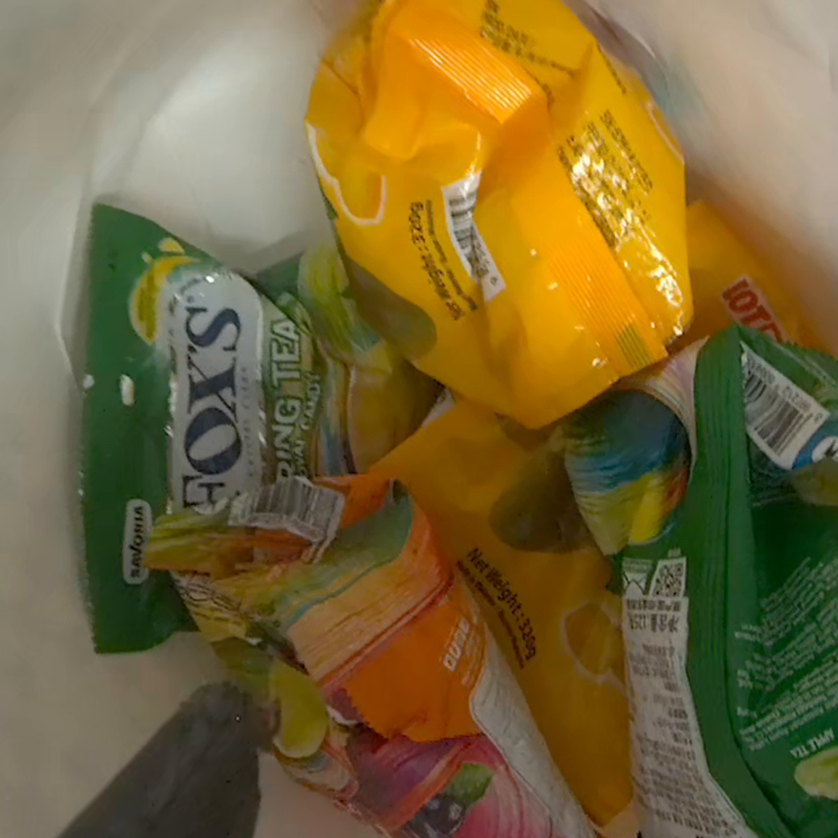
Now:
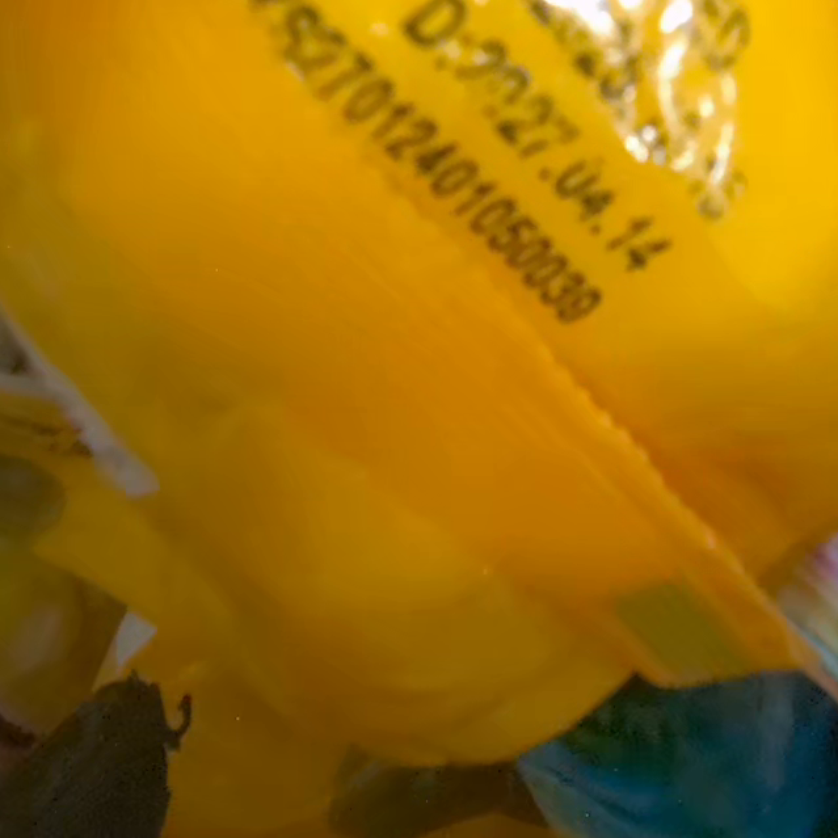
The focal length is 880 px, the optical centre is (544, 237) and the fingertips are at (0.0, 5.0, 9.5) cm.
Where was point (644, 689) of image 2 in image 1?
[621, 387]
